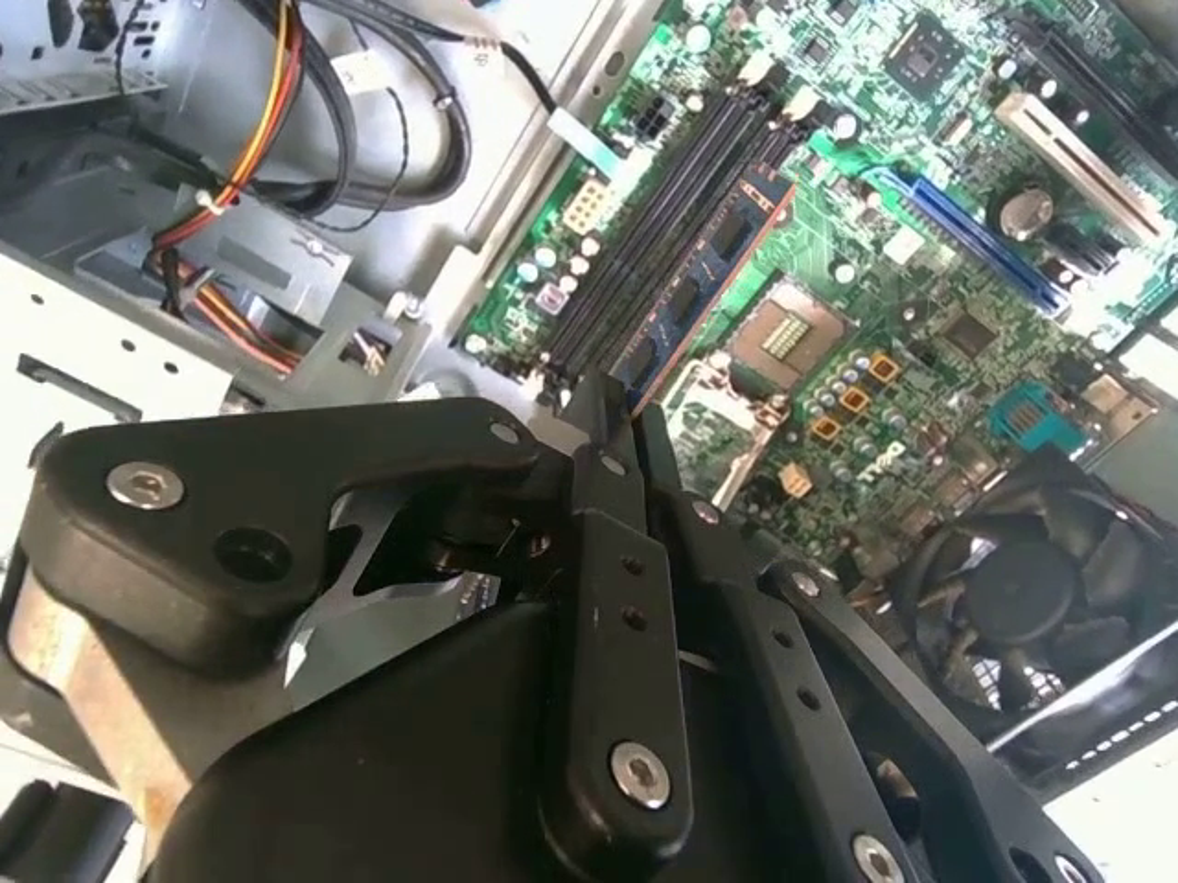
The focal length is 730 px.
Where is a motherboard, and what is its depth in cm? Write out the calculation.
Position in the image: (869, 240)
Endpoints: (624, 84), (1141, 388)
Span in pixels = √((1141 - 624)² + (388 - 84)²) = 600 px
Physical span ≈ 25.0 cm
Depth = focal length · physical span / span in pixels = 730 · 25.0 / 600 = 30.4 cm
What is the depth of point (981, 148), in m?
0.279
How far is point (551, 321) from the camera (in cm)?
31.6
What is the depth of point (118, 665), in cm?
6.3
